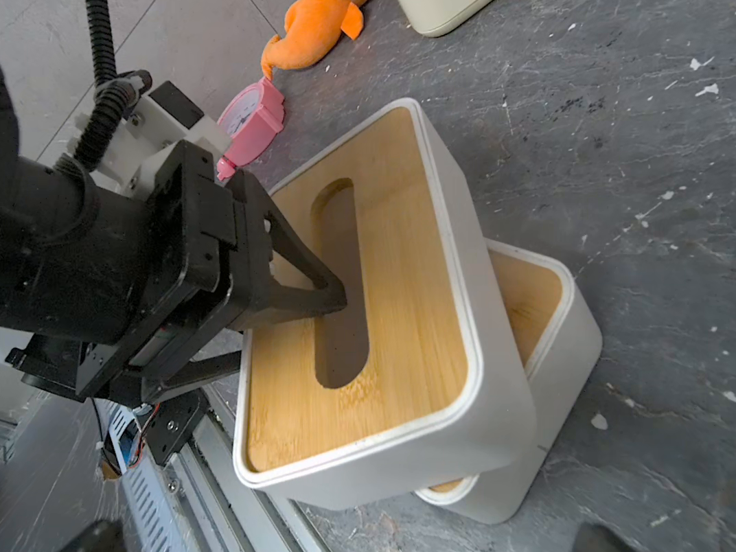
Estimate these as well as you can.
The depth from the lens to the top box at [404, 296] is 19 cm.
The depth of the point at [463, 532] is 25 cm.
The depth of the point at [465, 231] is 20 cm.
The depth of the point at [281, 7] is 77 cm.
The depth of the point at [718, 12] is 31 cm.
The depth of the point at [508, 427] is 17 cm.
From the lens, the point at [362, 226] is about 23 cm away.
